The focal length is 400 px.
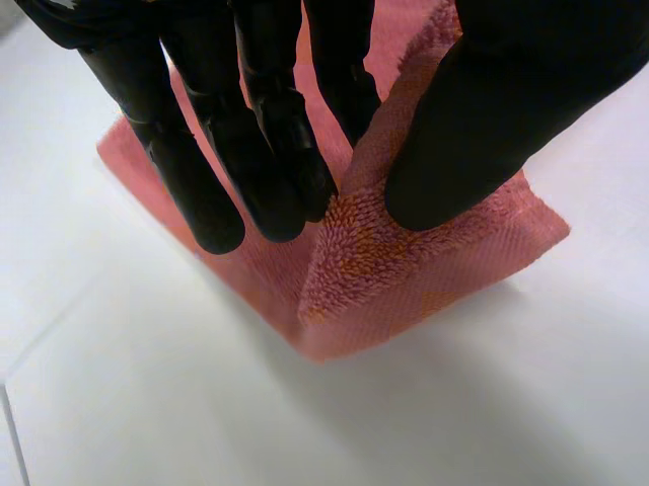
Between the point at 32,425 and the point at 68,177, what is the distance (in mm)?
188

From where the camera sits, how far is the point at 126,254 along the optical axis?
10.08 inches

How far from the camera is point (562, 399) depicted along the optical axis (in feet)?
0.49

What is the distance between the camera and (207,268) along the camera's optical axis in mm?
229

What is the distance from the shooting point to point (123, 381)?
0.711 ft

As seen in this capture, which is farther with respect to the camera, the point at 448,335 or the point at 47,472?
the point at 47,472

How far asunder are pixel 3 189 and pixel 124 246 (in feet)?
0.59

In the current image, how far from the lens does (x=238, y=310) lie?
0.21m

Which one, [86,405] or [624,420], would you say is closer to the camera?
[624,420]

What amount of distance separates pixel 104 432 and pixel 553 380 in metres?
0.22

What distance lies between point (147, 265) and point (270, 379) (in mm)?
113

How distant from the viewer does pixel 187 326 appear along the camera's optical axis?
0.22 metres

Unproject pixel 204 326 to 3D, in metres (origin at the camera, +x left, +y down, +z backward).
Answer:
(0.065, 0.043, -0.214)

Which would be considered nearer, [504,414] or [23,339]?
[504,414]

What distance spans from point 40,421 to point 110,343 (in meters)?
0.06

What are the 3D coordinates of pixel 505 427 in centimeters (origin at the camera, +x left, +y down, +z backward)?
(-6.9, 7.0, -15.1)

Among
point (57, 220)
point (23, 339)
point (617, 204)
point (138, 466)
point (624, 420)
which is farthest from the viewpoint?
point (57, 220)

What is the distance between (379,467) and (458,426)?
0.04 metres

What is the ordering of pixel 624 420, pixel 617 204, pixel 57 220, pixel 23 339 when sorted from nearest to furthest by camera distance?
pixel 624 420 < pixel 617 204 < pixel 23 339 < pixel 57 220

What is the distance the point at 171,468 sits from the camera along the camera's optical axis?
190mm

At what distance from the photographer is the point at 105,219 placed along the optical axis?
27.8cm

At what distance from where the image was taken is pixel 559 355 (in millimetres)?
154

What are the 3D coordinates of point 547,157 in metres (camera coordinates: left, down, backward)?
(-0.103, -0.042, -0.185)
